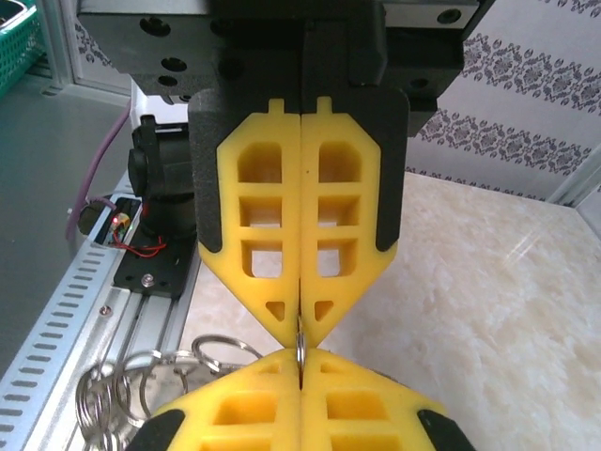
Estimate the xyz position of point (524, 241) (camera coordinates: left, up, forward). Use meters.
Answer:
(-0.381, -0.020, 0.624)

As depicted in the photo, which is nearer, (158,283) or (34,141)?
(158,283)

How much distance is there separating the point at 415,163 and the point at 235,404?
751mm

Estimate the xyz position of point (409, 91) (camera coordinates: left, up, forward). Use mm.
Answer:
(-36, 45, 120)

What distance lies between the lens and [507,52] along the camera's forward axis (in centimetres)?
60.7

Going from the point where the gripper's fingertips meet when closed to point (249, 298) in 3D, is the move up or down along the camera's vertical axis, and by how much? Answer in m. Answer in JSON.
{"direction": "up", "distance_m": 0.018}

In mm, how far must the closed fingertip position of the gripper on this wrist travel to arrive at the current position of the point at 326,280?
23

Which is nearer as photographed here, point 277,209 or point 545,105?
point 277,209

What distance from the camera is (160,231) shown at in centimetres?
41.4

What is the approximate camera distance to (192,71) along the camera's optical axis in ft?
0.338

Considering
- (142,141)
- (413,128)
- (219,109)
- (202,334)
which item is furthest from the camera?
(202,334)

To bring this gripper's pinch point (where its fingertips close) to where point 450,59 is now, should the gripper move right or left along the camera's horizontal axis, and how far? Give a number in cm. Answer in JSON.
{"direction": "right", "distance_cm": 4.3}

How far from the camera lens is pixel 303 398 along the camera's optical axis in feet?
0.221

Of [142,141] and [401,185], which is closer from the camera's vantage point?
[401,185]

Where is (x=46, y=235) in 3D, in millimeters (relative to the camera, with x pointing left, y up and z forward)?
(278, -6, 400)

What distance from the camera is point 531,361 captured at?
1.458 feet

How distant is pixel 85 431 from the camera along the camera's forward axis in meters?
0.286

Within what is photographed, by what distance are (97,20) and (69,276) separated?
1.188 ft

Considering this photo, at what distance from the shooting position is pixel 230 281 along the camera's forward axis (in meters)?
0.094

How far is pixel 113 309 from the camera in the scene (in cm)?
36.1

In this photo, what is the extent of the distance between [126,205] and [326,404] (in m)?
0.458

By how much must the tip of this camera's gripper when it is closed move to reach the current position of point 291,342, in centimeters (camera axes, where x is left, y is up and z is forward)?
(0.3, 0.6, 0.3)

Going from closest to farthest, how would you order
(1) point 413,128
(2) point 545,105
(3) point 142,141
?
(1) point 413,128 → (3) point 142,141 → (2) point 545,105

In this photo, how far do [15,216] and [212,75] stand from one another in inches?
16.59

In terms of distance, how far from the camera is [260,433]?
0.058 m

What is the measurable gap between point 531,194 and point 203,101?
0.907 metres

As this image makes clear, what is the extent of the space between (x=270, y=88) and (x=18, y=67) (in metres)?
0.674
